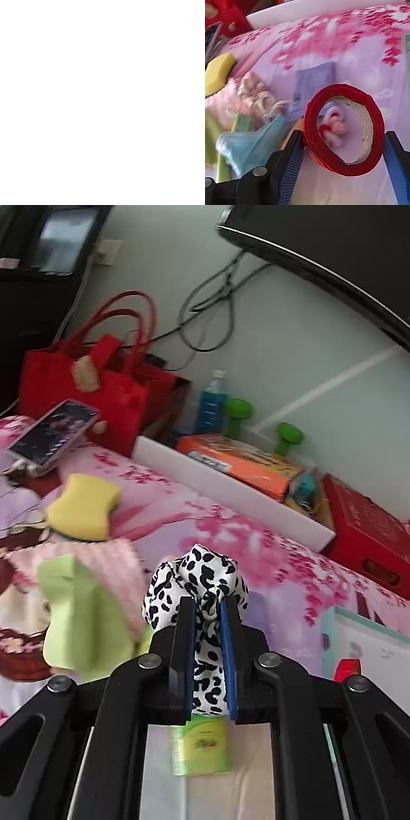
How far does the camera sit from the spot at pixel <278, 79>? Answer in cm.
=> 32.0 cm
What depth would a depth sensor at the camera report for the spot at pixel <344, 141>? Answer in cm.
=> 21.3 cm
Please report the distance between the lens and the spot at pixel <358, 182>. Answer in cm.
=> 18.1 cm
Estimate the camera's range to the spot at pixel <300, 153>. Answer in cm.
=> 11.4 cm
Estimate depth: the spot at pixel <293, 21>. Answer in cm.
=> 45.3 cm
